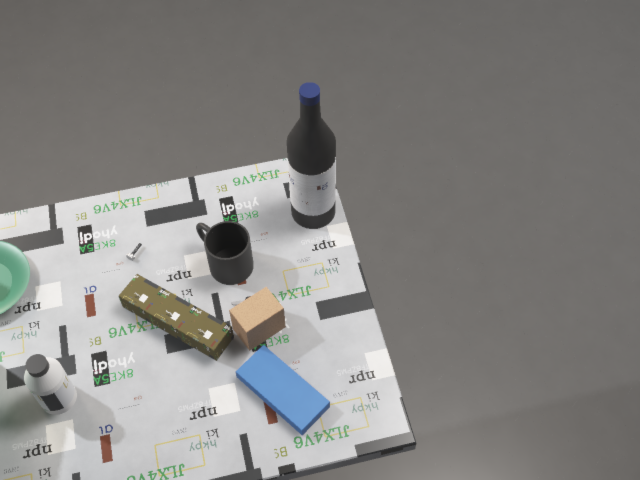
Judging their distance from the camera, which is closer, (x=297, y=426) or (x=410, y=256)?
(x=297, y=426)

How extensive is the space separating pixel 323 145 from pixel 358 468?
1.085 m

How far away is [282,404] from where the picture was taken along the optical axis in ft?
4.226

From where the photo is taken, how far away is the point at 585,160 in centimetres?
265.1

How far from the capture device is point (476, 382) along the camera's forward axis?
2.261m

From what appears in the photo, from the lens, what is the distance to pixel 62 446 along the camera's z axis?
128.0 cm

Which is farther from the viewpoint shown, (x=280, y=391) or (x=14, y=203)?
(x=14, y=203)

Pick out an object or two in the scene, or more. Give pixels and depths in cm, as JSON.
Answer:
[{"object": "bottle", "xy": [49, 384], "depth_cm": 123.5}, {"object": "box", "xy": [176, 316], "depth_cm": 135.1}]

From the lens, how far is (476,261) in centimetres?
246.0

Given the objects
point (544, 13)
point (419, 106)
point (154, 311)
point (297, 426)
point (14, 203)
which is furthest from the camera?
point (544, 13)

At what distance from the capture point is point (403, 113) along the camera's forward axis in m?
2.761

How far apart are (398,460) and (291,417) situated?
949mm

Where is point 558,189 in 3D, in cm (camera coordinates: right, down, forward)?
(70.6, -14.9, 259.3)

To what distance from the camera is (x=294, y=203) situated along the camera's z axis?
1445mm

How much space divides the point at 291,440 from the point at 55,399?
34.6cm

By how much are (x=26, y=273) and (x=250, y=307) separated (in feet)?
1.262

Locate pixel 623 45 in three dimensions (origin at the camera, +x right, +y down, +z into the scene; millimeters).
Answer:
(1008, -646, 2911)

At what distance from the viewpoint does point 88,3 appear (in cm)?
305.2
